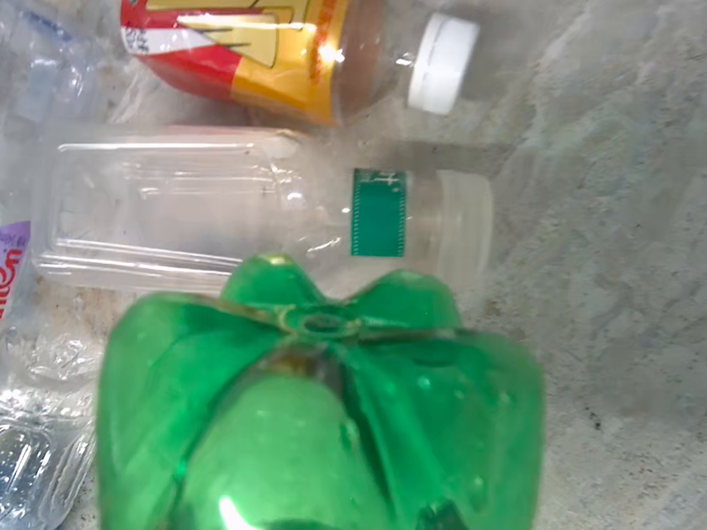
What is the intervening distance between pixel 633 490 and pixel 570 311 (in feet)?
0.212

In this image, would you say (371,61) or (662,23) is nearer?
(371,61)

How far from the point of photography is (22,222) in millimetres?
183

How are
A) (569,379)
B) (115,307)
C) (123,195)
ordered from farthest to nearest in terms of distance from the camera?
(115,307) → (569,379) → (123,195)

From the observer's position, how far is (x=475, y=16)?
20.1 centimetres

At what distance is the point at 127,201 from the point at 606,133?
184 mm

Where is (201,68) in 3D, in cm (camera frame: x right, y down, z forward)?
(-5.9, -7.1, 16.7)

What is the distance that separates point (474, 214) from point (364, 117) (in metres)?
0.074

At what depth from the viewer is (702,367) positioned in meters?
0.179

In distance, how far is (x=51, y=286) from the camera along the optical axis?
0.215 metres

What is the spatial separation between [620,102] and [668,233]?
0.051 metres

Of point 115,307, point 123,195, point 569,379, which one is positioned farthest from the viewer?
point 115,307

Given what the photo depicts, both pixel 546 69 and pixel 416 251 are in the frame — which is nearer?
pixel 416 251

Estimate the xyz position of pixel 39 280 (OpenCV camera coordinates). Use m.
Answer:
(-0.165, 0.008, 0.216)

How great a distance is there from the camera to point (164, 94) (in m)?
0.216

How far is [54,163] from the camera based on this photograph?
0.147m

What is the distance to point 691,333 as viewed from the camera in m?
0.181

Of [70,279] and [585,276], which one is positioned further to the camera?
[585,276]

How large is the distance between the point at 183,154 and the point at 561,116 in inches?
5.89

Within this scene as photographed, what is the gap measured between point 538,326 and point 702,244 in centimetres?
6.4

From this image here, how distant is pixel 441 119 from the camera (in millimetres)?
199

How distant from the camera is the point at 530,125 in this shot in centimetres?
19.4

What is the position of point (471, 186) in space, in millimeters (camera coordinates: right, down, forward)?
(40, -25, 160)
